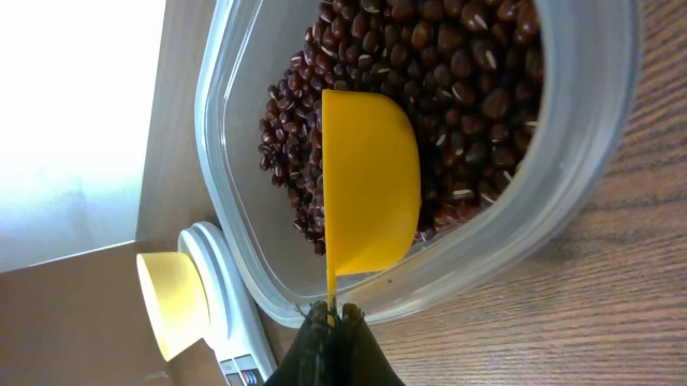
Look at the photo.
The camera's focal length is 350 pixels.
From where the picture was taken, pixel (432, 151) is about 0.108 m away.
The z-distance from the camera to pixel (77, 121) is 0.550 m.
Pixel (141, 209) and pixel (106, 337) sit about 0.413 m from each other.
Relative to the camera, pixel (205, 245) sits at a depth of 0.368 m.
